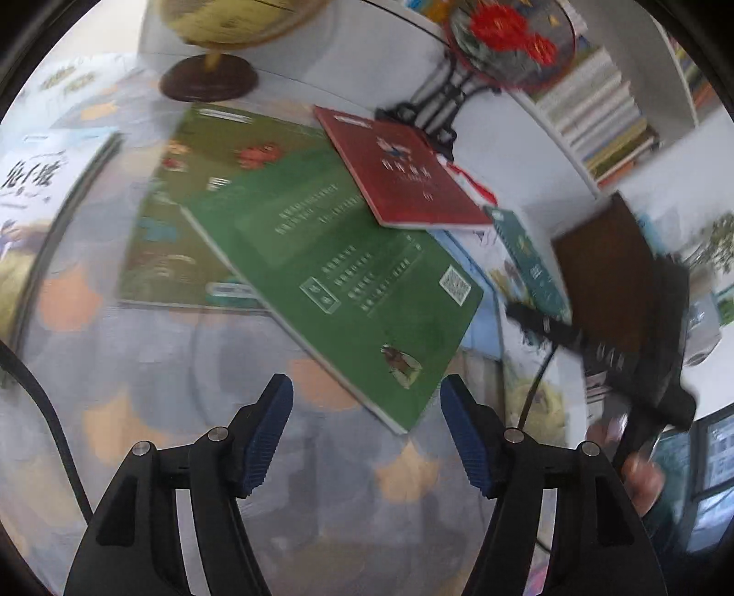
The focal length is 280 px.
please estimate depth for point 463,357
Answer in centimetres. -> Around 24.1 centimetres
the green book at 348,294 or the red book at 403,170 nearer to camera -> The green book
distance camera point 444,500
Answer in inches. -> Around 6.9 inches
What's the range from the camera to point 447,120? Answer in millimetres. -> Around 370 millimetres
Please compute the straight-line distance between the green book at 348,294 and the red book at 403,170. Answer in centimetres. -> Around 17.9 centimetres
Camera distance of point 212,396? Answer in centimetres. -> Around 13.4 centimetres
